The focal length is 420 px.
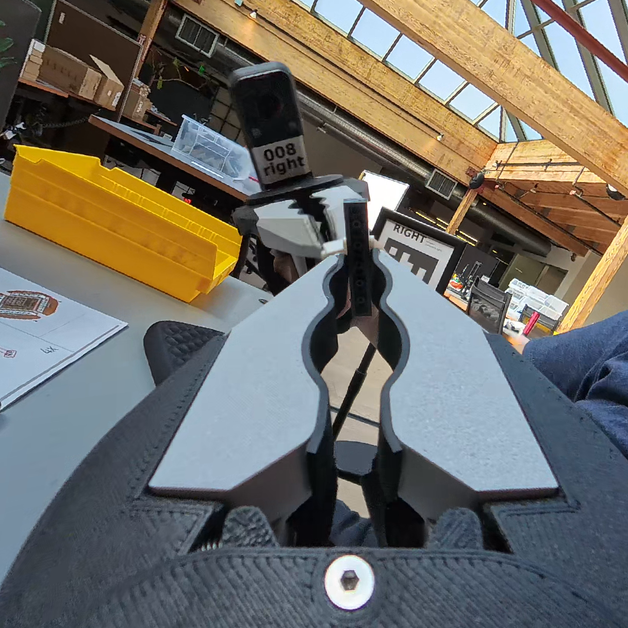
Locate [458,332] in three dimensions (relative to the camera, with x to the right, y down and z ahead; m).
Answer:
(0.034, 0.004, 0.093)

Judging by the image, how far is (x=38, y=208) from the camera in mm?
605

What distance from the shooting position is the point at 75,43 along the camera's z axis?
14.579 feet

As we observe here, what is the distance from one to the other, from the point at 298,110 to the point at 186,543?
0.29 metres

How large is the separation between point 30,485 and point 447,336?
28.7 cm

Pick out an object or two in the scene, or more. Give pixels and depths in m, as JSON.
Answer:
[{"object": "dark grey lego plate", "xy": [359, 253], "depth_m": 0.137}, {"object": "yellow bin", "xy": [109, 221], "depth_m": 0.606}]

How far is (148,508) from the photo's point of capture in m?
0.07

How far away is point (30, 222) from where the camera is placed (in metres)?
0.61

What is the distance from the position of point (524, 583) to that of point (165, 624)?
0.04 m

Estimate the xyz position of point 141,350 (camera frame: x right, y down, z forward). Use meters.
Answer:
(-0.177, 0.035, 0.471)

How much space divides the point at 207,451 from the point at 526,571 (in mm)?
51

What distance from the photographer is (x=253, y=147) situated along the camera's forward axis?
1.001ft

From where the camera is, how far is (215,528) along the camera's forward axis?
65mm

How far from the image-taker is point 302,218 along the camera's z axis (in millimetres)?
201

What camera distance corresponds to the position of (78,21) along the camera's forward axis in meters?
4.37
